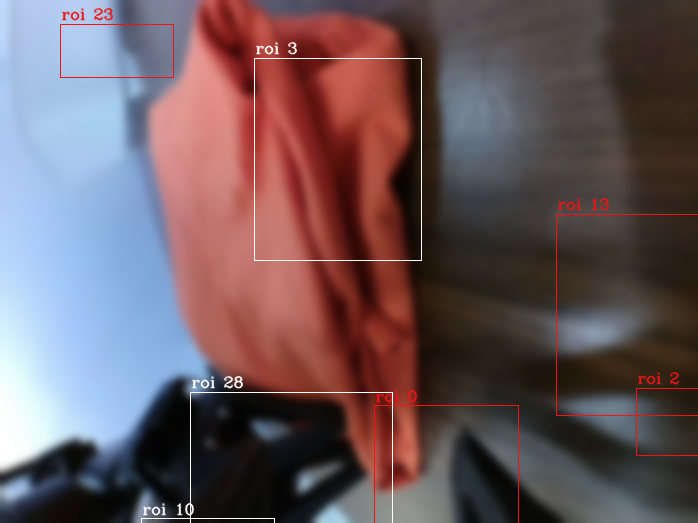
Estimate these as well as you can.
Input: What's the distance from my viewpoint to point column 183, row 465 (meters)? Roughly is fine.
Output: 0.13
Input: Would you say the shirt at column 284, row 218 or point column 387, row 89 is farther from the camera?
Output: shirt at column 284, row 218
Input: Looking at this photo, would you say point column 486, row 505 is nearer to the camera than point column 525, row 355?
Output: yes
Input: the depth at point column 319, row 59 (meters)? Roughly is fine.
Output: 0.08
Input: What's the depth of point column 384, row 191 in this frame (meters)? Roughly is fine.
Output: 0.09
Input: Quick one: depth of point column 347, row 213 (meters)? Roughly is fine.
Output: 0.10
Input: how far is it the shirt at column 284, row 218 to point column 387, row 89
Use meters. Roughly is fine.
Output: 0.04
